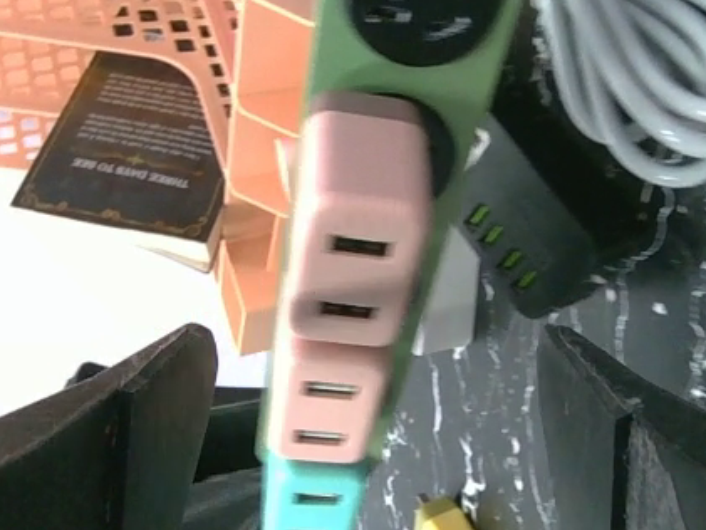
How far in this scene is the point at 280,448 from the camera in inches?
7.35

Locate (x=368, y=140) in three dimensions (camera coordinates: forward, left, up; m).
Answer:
(0.148, -0.003, 0.025)

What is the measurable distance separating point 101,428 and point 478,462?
358mm

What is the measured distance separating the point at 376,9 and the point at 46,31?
0.471 metres

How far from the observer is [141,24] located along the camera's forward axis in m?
0.566

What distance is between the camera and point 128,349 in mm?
805

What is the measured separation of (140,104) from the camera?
0.572 meters

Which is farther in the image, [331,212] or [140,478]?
[331,212]

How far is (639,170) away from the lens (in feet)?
0.699

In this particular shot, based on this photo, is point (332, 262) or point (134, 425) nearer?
point (134, 425)

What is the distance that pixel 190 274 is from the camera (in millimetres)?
810

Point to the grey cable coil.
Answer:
(654, 27)

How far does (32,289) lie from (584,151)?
0.637 meters

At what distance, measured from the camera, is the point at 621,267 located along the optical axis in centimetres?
26.5

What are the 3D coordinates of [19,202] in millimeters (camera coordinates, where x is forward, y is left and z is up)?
(529, 233, 45)

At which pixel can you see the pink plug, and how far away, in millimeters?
(361, 228), 141 millimeters

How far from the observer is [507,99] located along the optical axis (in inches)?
12.09

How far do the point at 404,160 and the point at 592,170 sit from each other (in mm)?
146
